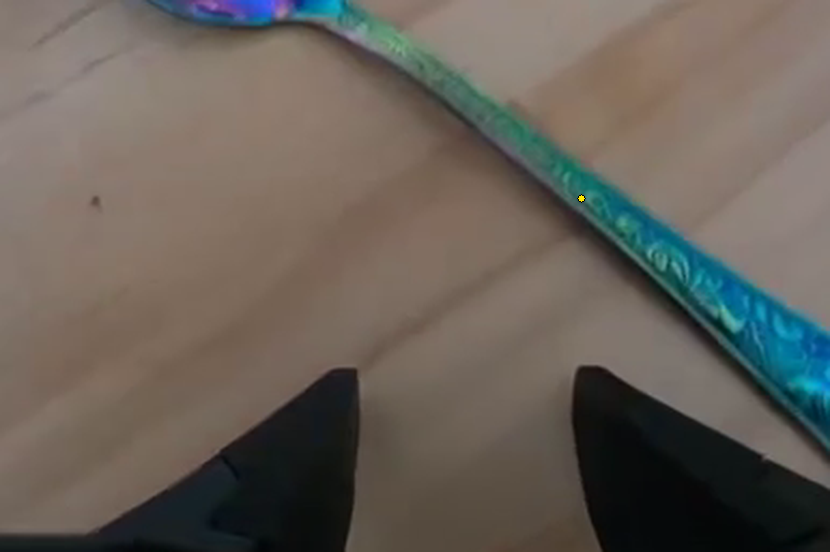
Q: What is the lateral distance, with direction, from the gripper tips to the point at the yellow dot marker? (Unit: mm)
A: 13 mm right
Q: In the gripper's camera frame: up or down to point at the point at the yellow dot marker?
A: Up
